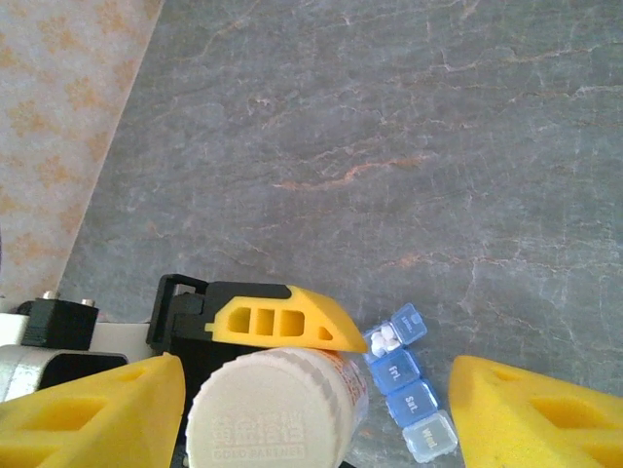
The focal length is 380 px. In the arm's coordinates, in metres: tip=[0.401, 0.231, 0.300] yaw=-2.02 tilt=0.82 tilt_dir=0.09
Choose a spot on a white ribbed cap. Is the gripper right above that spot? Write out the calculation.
White ribbed cap: at (267, 411)
Spot straight below the gripper: (469, 334)
Error right in the image ≈ -0.015 m
Error up in the image ≈ -0.011 m
Image right, in the arm's axes = (cos(yaw), sin(yaw)) = (cos(-2.02), sin(-2.02)) = (-0.434, -0.901)
Image up, in the arm's axes = (-sin(yaw), cos(yaw)) = (0.901, -0.434)
Move = error right × image right + error up × image up = -0.015 × (-0.434, -0.901) + (-0.011) × (0.901, -0.434) = (-0.003, 0.018) m
Goal = tip + move = (0.401, 0.231) + (-0.003, 0.018) = (0.398, 0.249) m
Length of the move = √((-0.003)² + 0.018²) = 0.018 m
Lined up (within 0.02 m)? 0.018 < 0.02, so yes
